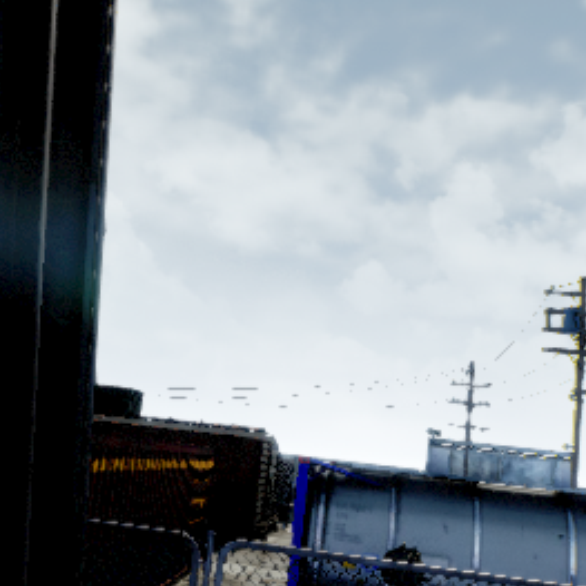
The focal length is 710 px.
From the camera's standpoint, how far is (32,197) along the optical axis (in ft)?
11.3

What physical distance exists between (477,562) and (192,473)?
6177mm

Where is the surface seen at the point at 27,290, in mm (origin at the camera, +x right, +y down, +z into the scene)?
(-1329, 2, 3432)

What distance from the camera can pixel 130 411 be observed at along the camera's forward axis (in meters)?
40.0

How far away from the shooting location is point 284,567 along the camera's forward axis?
1909 centimetres

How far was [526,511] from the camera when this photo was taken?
13381mm

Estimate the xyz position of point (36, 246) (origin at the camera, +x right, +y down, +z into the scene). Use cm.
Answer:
(-128, -22, 343)

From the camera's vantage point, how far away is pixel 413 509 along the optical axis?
527 inches

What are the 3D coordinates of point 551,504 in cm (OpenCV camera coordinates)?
(472, 401, 1352)

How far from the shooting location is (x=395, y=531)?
13166 mm

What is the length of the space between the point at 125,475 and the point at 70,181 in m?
7.74

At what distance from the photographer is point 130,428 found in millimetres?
23665

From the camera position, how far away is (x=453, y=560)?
13.0 meters

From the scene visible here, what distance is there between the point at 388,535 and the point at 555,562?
9.59ft

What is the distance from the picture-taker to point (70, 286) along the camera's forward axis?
3497 mm
